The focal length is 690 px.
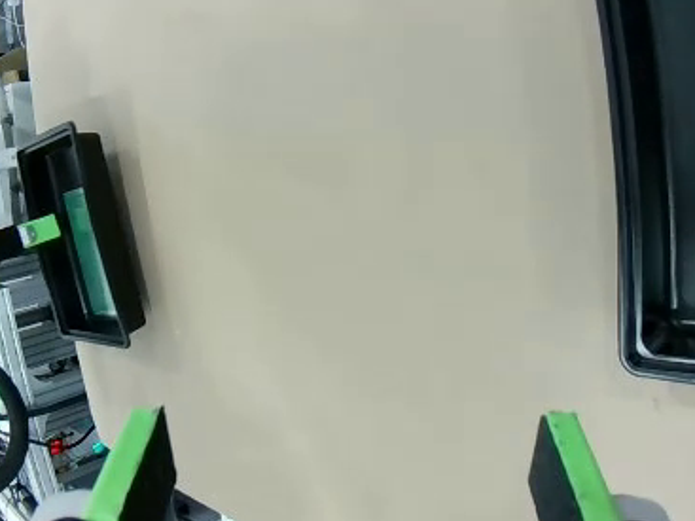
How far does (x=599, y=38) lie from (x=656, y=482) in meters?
0.198

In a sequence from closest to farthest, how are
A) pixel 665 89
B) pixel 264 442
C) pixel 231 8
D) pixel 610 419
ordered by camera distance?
1. pixel 665 89
2. pixel 610 419
3. pixel 231 8
4. pixel 264 442

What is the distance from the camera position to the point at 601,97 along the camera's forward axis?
0.851 ft

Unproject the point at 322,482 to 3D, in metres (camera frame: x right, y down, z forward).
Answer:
(-0.017, 0.152, 0.449)

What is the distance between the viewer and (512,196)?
30.1 centimetres

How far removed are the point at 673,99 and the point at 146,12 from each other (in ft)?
1.265

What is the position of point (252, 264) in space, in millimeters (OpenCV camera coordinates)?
(-63, 3, 447)

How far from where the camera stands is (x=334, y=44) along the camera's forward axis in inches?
13.87

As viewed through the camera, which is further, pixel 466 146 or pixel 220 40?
pixel 220 40

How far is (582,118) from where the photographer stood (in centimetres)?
26.7

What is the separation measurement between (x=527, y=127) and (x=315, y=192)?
0.469 feet

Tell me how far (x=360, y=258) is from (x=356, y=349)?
0.057m

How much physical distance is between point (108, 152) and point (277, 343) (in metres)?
0.243

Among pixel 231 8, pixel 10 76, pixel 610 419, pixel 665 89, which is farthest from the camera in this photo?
pixel 10 76

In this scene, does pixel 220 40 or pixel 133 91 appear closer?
pixel 220 40

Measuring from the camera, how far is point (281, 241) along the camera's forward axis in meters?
0.421

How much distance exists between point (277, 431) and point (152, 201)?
0.668ft

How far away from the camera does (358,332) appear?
15.42 inches

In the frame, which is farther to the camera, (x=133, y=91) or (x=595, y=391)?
(x=133, y=91)

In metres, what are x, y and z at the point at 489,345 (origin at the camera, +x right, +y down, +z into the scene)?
(0.070, 0.042, 0.329)

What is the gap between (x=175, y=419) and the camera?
1.905 ft

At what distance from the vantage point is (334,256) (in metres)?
0.390

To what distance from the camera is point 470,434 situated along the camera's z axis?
1.148 ft
